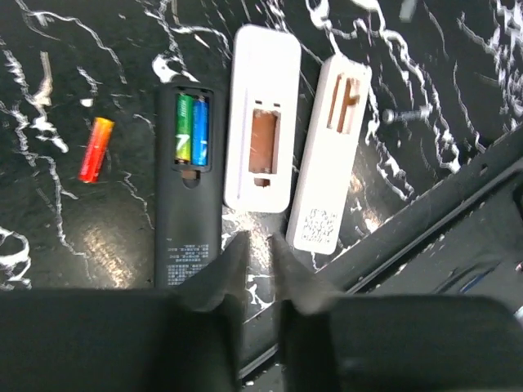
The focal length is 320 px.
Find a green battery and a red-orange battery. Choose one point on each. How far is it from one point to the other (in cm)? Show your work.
Green battery: at (184, 124), depth ~ 21.1 cm
Red-orange battery: at (102, 128), depth ~ 20.6 cm
Difference across the image ~ 5.3 cm
Depth difference = 21.1 - 20.6 = 0.5 cm
Distance = sqrt(difference across the image**2 + depth difference**2) = sqrt(5.3**2 + 0.5**2) = 5.3 cm
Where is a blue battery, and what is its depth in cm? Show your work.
Location: (200, 108)
Edge pixels: (199, 165), (201, 97)
Size in the image = sqrt((201 - 199)**2 + (165 - 97)**2) = 68 px
Actual size ~ 4.5 cm
Distance from the camera = focal length * actual size / size in the image = 320 * 4.5 / 68 = 21.2 cm
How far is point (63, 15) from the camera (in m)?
0.206
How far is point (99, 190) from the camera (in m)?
0.216
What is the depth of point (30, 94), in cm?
20.3
